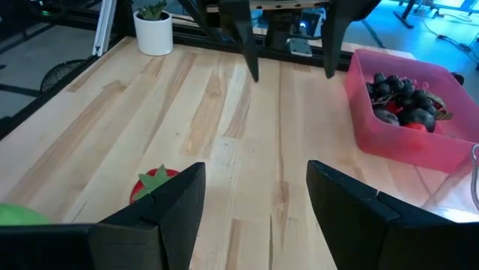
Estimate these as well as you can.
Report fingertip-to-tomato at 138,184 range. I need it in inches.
6.5

